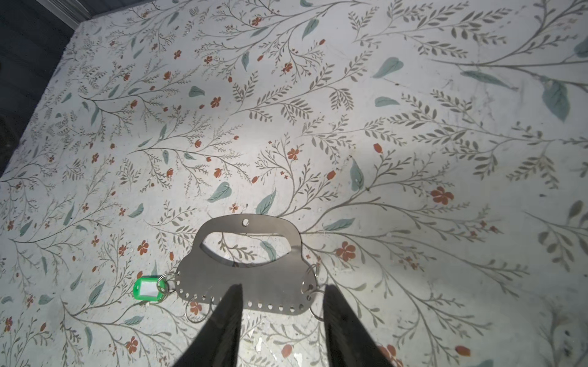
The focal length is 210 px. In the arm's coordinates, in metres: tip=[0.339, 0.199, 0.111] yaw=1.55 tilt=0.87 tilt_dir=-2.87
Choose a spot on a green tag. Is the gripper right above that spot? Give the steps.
Green tag: pixel (145, 292)
Going straight down, the gripper lands at: (317, 278)
Offset right in the picture ≈ -0.195 m
Offset up in the picture ≈ -0.016 m
Picture right, in the arm's axes = (cos(yaw), sin(yaw)) = (cos(1.55), sin(1.55)) = (0.021, 1.000)
Picture up, in the arm's axes = (-sin(yaw), cos(yaw)) = (-1.000, 0.021)
Move = offset right × picture right + offset up × picture up = -0.195 × (0.021, 1.000) + (-0.016) × (-1.000, 0.021) = (0.012, -0.195) m
Target = tip + move = (0.339, 0.199) + (0.012, -0.195) = (0.351, 0.004) m
Length of the move = √(0.012² + (-0.195)²) = 0.195 m
Lined up (within 0.02 m)? 0.195 ≥ 0.02, so no
